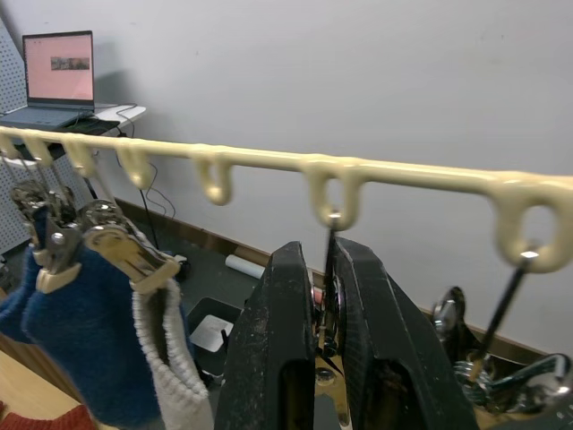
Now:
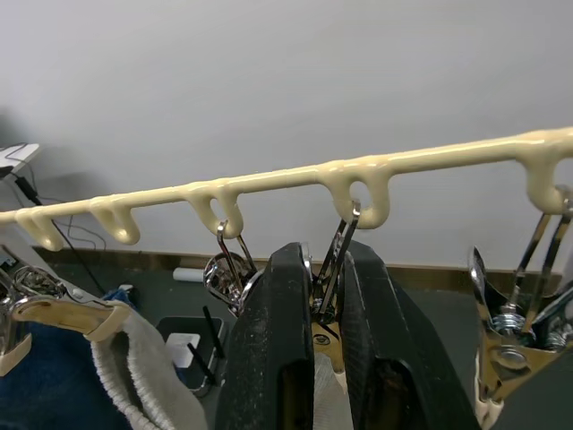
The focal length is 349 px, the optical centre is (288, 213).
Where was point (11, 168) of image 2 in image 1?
[118, 123]
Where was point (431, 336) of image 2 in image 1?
on the gripper
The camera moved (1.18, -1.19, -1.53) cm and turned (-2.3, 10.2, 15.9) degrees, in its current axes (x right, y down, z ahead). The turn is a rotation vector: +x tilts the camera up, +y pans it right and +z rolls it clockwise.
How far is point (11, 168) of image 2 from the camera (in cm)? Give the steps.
Match in image 1: (118, 123)
Lens distortion: too large to triangulate
Depth by eye ≈ 82.5 cm
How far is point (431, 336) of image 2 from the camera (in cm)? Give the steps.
Match in image 1: it moves with the camera, so can't triangulate
Depth by eye ≈ 6.5 cm
